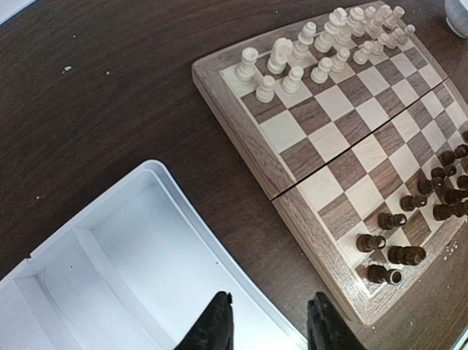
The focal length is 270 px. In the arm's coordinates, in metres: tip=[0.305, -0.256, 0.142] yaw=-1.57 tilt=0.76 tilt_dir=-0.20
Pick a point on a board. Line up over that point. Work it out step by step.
Board: pixel (335, 150)
Going straight down, the gripper lands at: (246, 279)
Gap right in the image ≈ 0.077 m
Gap up in the image ≈ 0.106 m
Image right, in the arm's axes = (cos(yaw), sin(yaw)) = (cos(-1.57), sin(-1.57)) = (0.001, -1.000)
Image up, in the arm's axes = (-sin(yaw), cos(yaw)) = (1.000, 0.001)
Move = gap right · image right + gap up · image up = 0.077 · (0.001, -1.000) + 0.106 · (1.000, 0.001) = (0.106, -0.077) m
New position = tip + move = (0.305, -0.256) + (0.106, -0.077) = (0.411, -0.333) m
Distance to move = √(0.106² + (-0.077)²) = 0.131 m
Lined up before the move (within 0.02 m)? 0.131 ≥ 0.02, so no
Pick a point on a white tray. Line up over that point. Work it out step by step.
White tray: pixel (124, 278)
Going straight down, the gripper lands at: (246, 279)
Gap right in the image ≈ -0.099 m
Gap up in the image ≈ -0.011 m
Image right, in the arm's axes = (cos(yaw), sin(yaw)) = (cos(-1.57), sin(-1.57)) = (0.001, -1.000)
Image up, in the arm's axes = (-sin(yaw), cos(yaw)) = (1.000, 0.001)
Move = gap right · image right + gap up · image up = -0.099 · (0.001, -1.000) + (-0.011) · (1.000, 0.001) = (-0.011, 0.099) m
New position = tip + move = (0.305, -0.256) + (-0.011, 0.099) = (0.294, -0.157) m
Distance to move = √((-0.011)² + 0.099²) = 0.100 m
Lined up before the move (within 0.02 m)? 0.100 ≥ 0.02, so no
